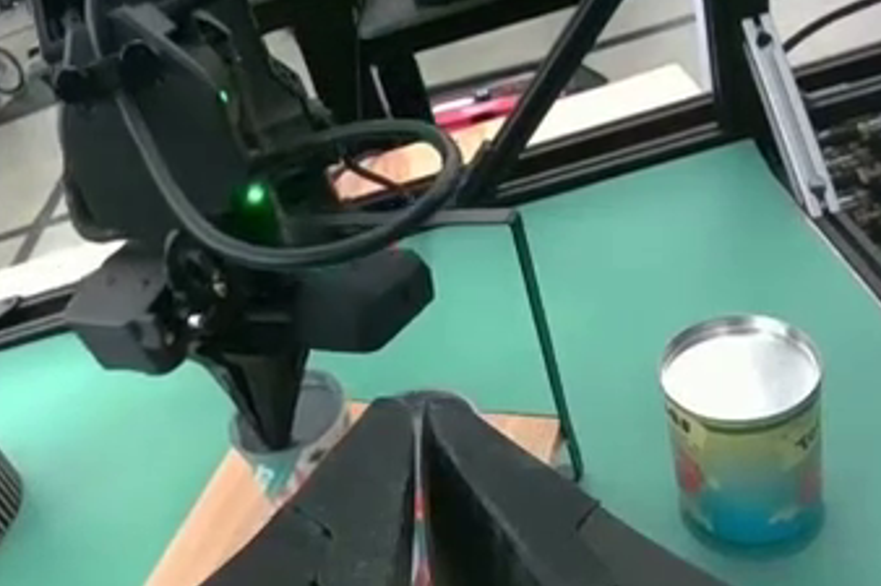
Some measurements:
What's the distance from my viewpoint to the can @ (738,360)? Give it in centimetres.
Around 37.6 cm.
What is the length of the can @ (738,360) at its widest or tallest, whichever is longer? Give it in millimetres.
Probably 109 mm.
